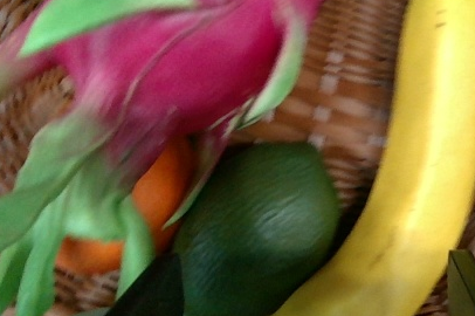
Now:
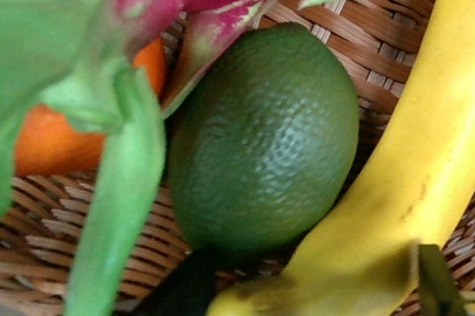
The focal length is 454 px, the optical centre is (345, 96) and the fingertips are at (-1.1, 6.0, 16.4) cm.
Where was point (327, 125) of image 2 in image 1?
[301, 212]
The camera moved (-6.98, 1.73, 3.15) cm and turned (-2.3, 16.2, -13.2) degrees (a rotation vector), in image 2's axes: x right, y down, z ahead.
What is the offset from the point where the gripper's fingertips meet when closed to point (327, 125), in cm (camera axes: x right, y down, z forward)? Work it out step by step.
In image 1: (301, 212)
Lens distortion: small
Without the rotation = (301, 212) rotated by (2.3, -16.2, 13.2) degrees = (140, 172)
Shift in x = 140 - 327 = -187 px
Pixels from centre = 140 - 345 = -205 px
Depth = (focal length * move right - pixels from centre * move ahead) / shift = (454 * (-6.98) - (-205) * 3.15) / (-187) = (-3168.92 - (-645.75)) / (-187) = -2523.17 / (-187) = 13.5 cm
Right of the camera = (x - centre x) * depth / focal length = (327 - 345) * 13.5 / 454 = -0.5 cm
Down from the camera = (y - centre y) * depth / focal length = (125 - 96) * 13.5 / 454 = 0.9 cm
Offset = (right, down, depth) - fingertips = (-0.5, 0.9, 13.5) - (-1.1, 6.0, 16.4) = (0.6, -5.1, -2.9) cm
Between the fingers? no
